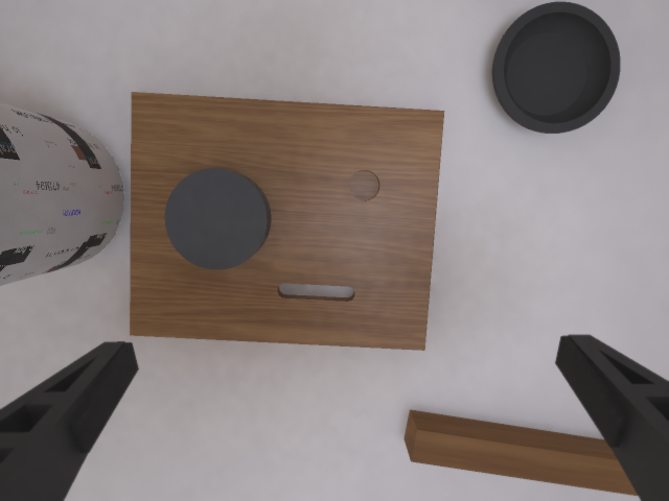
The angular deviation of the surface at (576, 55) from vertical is 89 deg.
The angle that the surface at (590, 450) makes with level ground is 90 deg.
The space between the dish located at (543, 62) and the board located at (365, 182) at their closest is 2.5 centimeters.
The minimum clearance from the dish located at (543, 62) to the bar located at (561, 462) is 15.2 centimeters.
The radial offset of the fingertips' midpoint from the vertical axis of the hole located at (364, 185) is 4.3 centimeters.
